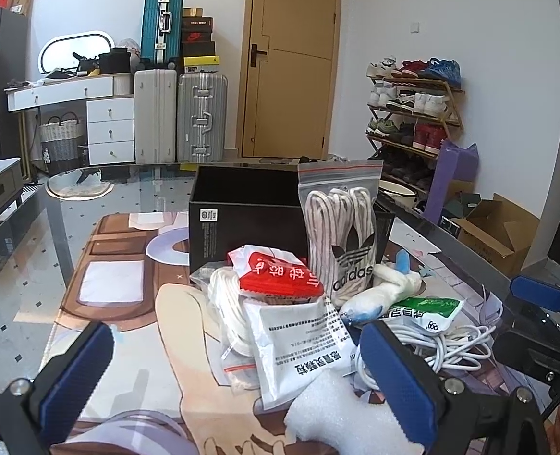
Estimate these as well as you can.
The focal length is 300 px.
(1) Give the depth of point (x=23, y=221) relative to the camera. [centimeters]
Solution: 29.9 centimeters
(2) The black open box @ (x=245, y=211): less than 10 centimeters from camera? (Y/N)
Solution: N
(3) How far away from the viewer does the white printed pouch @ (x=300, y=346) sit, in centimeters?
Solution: 17.6 centimeters
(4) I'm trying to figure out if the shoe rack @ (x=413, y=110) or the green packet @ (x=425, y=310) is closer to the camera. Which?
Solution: the green packet
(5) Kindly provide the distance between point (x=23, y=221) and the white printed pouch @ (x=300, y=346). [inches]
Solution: 15.8 inches
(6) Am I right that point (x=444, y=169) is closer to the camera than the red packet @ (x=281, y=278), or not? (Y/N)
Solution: N
